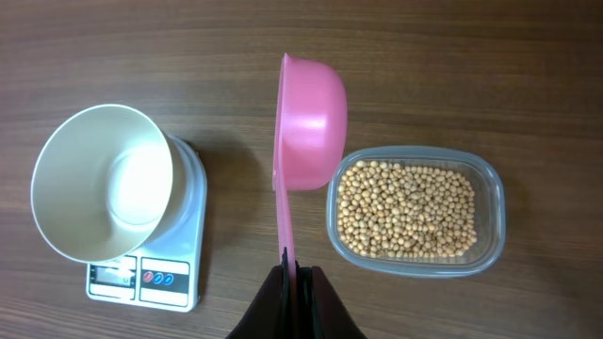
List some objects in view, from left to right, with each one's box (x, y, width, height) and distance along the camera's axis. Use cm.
white kitchen scale: [86, 137, 121, 175], 37.3 cm
clear plastic container: [327, 146, 179, 132], 28.0 cm

